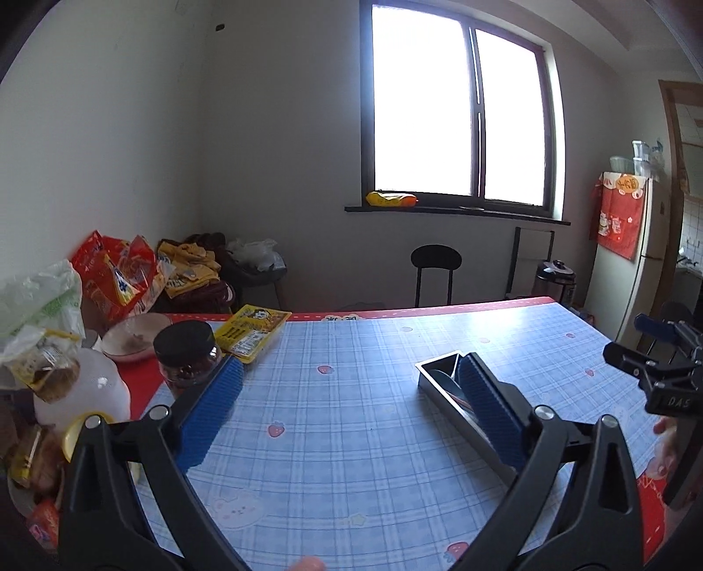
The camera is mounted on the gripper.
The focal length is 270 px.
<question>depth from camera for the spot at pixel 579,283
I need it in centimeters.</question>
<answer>157.9</answer>
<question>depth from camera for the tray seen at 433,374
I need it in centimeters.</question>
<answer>42.2</answer>
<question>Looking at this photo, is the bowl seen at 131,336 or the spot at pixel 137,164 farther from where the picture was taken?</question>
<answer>spot at pixel 137,164</answer>
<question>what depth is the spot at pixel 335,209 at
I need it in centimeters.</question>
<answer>129.1</answer>
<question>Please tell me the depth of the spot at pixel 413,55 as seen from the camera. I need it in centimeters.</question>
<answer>112.3</answer>
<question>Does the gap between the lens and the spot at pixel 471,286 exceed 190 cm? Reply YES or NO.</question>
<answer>NO.</answer>
